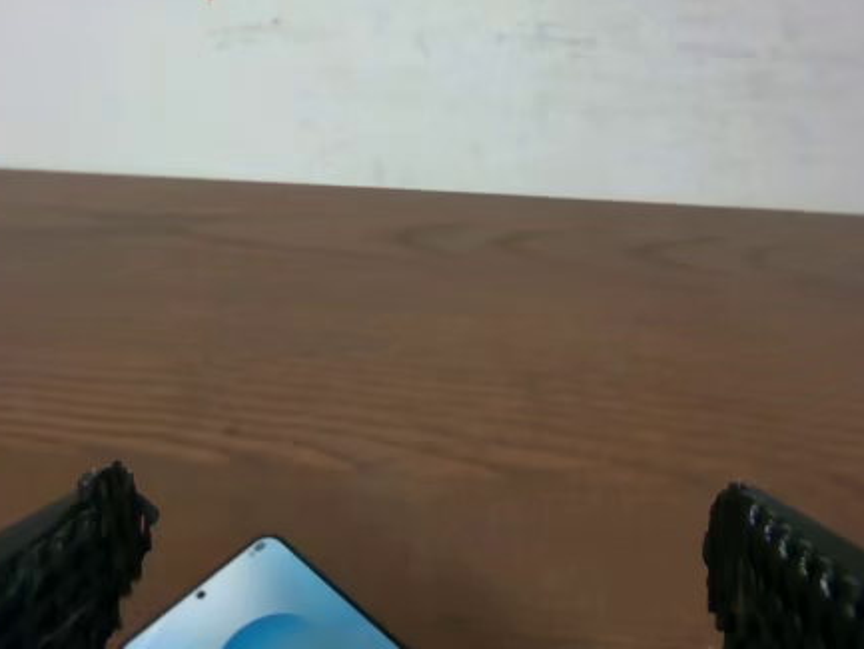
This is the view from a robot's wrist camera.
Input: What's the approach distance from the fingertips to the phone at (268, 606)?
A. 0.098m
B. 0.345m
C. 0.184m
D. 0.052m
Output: A
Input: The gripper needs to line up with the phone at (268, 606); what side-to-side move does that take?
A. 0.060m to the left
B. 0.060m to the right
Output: A
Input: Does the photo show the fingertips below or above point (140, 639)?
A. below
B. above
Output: B
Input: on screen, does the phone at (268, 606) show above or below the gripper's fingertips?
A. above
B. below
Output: B
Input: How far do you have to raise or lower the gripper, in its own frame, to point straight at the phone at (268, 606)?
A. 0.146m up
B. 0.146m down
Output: B
